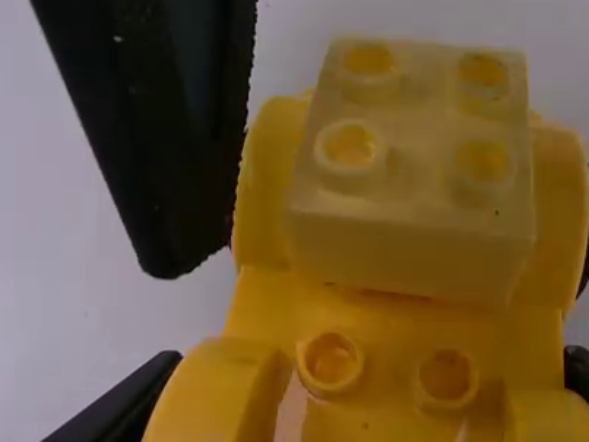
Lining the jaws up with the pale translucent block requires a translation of 6mm right and 39mm up.
